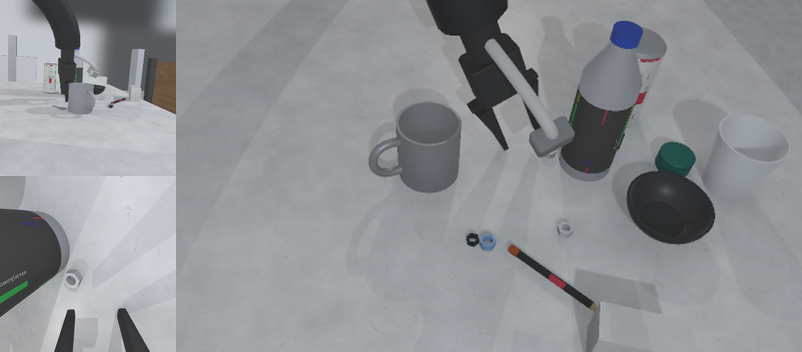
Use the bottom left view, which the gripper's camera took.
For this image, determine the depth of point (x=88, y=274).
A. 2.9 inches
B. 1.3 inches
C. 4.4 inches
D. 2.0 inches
C
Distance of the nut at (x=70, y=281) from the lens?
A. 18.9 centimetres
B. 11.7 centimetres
B
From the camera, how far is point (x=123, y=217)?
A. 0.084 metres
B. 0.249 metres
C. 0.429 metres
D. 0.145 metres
A
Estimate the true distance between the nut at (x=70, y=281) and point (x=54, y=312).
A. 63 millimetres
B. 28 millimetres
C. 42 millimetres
A
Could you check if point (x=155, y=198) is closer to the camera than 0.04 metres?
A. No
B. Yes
A
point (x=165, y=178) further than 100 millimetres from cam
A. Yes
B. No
B
